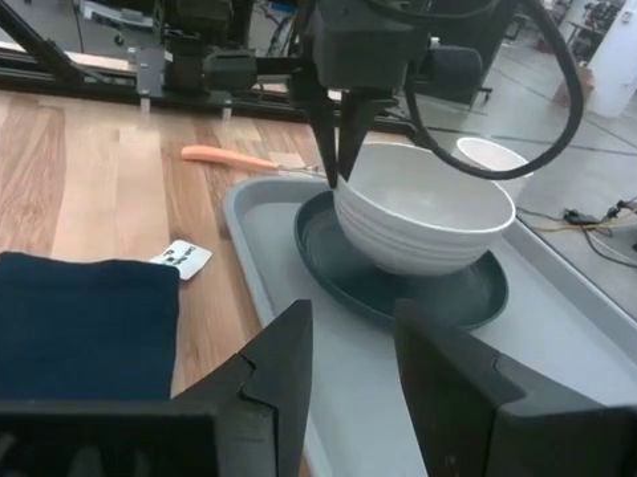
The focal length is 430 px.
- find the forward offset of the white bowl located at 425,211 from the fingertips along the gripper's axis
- Close to 29.3 cm.
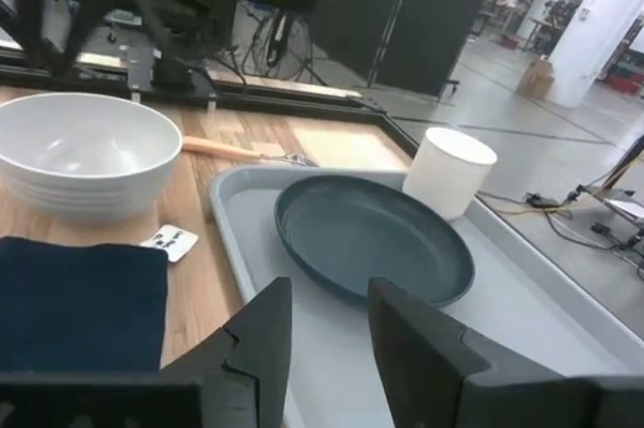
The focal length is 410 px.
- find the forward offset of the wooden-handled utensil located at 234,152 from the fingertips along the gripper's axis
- Close to 40.2 cm.
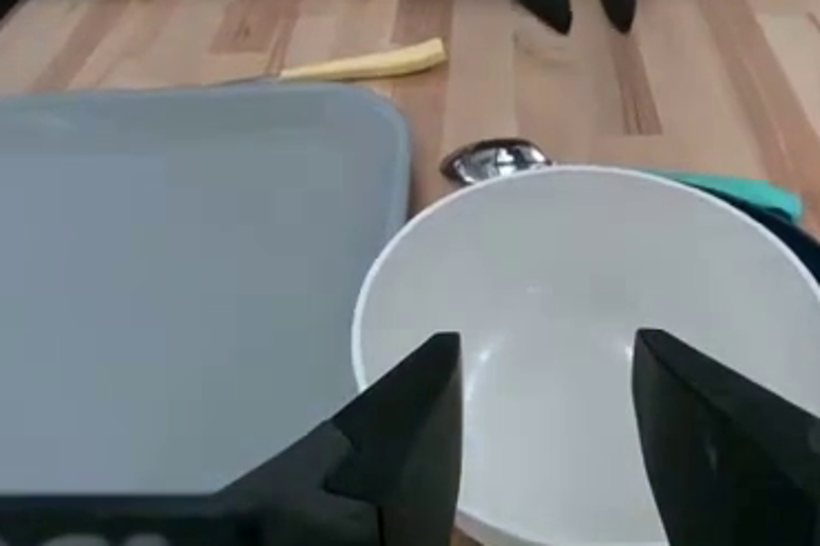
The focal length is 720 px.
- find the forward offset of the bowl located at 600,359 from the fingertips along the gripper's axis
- Close to 15.7 cm.
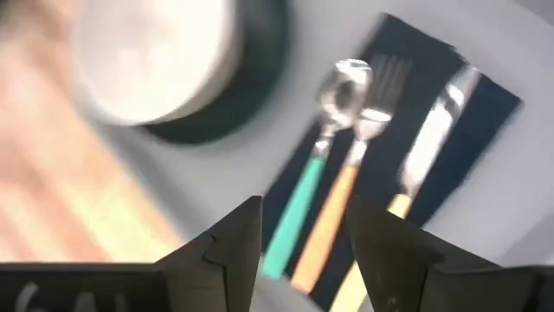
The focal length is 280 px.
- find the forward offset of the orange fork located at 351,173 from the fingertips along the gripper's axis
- Close to 11.0 cm.
